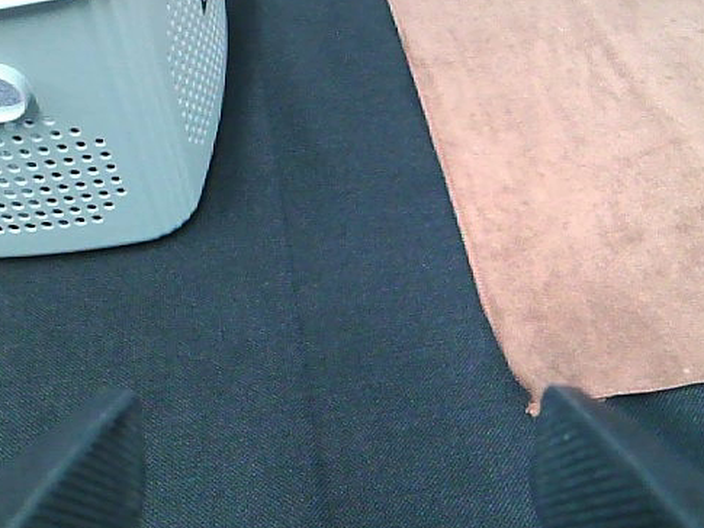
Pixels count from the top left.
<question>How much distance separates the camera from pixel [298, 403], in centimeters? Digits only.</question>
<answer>39.7</answer>
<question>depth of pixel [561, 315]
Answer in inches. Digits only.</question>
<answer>16.9</answer>
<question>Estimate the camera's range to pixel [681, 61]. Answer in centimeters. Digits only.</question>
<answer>57.8</answer>
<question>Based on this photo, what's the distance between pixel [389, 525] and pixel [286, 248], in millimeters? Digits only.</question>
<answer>190</answer>
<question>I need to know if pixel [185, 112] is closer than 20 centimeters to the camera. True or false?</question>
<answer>False</answer>
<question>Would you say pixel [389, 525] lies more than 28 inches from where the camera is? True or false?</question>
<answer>False</answer>
